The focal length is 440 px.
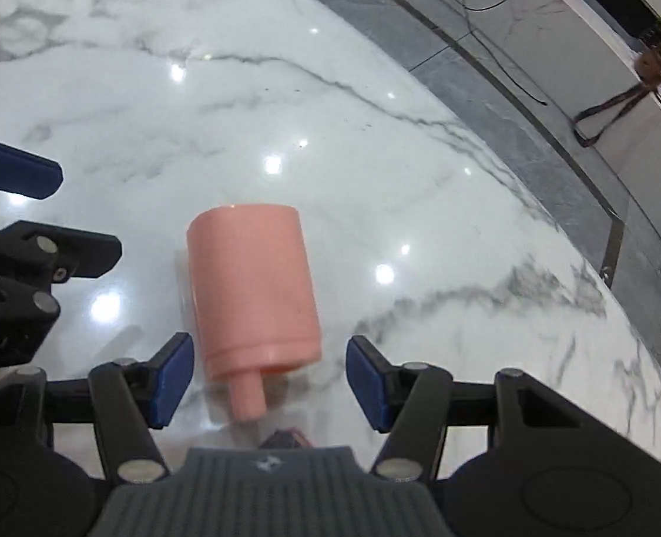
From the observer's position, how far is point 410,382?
0.103 metres

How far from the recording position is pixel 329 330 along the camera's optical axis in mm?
242

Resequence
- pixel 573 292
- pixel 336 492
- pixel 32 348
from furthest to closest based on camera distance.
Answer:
pixel 573 292, pixel 32 348, pixel 336 492

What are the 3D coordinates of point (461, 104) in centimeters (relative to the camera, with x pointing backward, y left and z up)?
(-105.9, -35.1, 41.8)

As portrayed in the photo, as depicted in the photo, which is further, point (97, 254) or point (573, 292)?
point (573, 292)

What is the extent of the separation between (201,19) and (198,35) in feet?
0.073

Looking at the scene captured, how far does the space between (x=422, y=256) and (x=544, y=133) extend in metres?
1.131

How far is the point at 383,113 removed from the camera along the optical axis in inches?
12.82

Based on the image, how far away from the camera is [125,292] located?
207 mm

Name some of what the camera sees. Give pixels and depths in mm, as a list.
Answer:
- glossy white marble desk [173,121]: 254 mm
- pink plastic bottle [253,292]: 178 mm

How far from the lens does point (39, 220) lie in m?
0.200

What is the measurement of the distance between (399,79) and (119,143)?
0.237 meters

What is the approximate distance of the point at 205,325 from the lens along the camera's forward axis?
0.599 ft

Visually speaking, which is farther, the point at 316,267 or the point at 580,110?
the point at 580,110

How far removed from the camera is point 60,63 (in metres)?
0.238

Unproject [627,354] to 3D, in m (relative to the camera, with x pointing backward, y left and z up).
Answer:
(-0.342, -0.283, -0.084)

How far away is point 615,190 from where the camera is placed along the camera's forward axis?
1240 millimetres

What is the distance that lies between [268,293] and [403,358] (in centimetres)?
10.9
